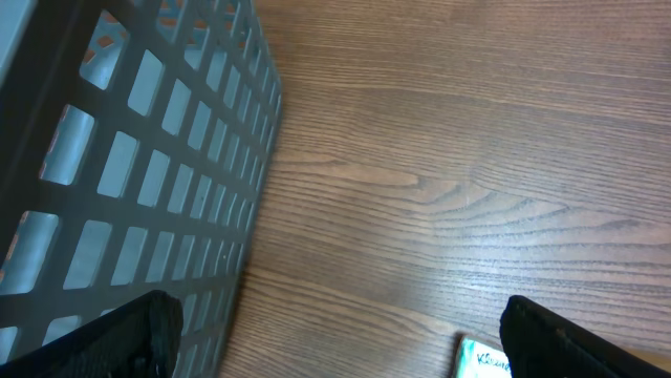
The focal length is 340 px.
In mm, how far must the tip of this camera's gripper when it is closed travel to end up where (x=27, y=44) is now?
118

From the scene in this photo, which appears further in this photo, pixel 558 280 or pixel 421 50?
pixel 421 50

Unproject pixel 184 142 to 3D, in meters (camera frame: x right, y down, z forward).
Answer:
(-0.085, -0.027, 0.189)

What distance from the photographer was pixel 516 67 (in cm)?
33.5

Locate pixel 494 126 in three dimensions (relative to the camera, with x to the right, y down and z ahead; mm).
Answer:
(151, -61, 325)

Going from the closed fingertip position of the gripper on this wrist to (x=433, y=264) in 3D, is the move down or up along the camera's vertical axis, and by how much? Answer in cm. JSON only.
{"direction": "down", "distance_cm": 3.3}

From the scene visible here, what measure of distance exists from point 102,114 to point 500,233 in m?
0.301

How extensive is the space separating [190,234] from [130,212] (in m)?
0.059

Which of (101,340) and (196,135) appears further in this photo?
(196,135)

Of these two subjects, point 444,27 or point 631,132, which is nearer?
point 631,132

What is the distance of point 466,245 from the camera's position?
306 mm

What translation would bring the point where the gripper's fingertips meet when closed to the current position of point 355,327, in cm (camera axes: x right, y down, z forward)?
(1.9, 9.0, 21.1)

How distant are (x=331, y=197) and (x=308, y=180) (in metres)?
0.030

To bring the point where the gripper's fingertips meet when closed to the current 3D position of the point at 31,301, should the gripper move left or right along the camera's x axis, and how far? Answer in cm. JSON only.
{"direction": "left", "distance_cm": 10.3}

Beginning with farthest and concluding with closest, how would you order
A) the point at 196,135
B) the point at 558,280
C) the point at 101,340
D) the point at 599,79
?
the point at 599,79 → the point at 558,280 → the point at 196,135 → the point at 101,340

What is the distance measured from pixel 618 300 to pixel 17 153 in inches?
15.18

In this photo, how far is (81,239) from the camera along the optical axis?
0.131m

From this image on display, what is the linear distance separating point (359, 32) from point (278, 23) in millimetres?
97

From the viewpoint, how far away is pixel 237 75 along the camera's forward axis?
240mm

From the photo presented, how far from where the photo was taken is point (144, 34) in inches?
5.65

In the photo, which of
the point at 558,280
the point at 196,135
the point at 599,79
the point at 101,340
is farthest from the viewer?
the point at 599,79

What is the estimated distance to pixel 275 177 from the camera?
1.150ft

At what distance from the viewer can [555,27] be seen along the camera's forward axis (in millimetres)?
337

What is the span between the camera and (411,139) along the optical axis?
33.6cm

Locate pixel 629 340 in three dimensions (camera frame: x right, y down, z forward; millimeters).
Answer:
(235, 120, 270)

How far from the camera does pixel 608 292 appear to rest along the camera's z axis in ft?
0.916

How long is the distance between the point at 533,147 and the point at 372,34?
20.1 centimetres
